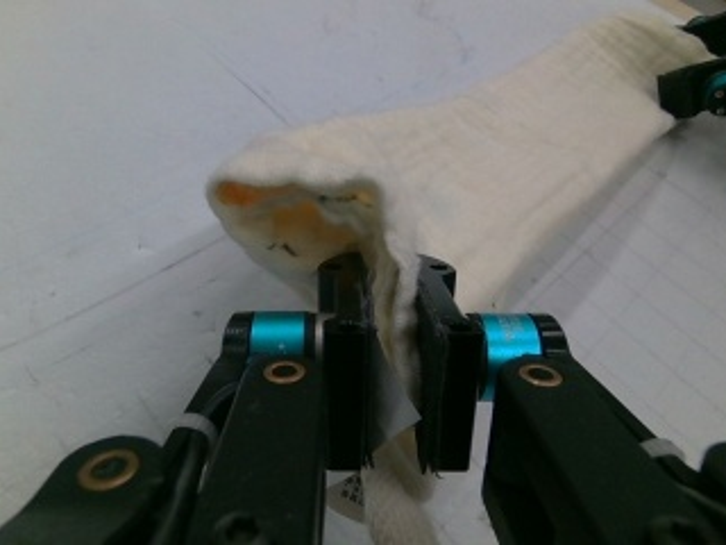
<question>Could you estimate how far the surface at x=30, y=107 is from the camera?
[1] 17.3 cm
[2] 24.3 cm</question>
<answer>1</answer>
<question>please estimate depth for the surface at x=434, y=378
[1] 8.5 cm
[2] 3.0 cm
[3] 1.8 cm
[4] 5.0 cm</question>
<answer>1</answer>
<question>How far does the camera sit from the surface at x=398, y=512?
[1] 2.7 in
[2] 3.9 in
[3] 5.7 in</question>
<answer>2</answer>
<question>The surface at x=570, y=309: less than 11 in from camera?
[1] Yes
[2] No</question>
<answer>1</answer>
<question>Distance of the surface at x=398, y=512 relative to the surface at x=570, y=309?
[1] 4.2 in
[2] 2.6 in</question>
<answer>1</answer>
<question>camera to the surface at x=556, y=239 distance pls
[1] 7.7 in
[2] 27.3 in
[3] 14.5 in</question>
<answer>1</answer>
